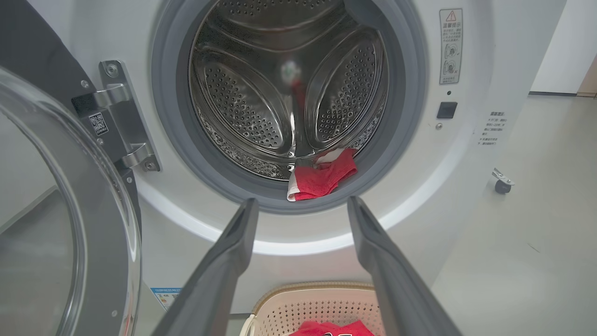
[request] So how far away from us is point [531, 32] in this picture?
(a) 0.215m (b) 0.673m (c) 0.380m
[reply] (a) 0.215m
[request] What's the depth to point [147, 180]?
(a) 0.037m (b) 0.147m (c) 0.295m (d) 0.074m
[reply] (c) 0.295m
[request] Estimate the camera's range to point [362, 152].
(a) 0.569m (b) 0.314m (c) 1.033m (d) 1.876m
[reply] (b) 0.314m
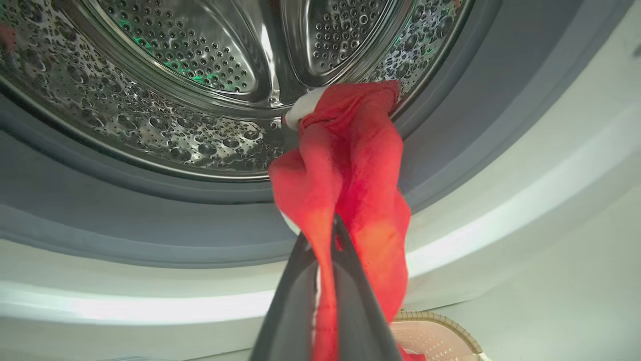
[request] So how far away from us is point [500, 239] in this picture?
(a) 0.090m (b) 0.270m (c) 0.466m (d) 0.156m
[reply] (d) 0.156m
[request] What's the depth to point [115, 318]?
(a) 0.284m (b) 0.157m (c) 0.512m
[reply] (b) 0.157m
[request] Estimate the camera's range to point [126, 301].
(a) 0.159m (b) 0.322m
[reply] (a) 0.159m
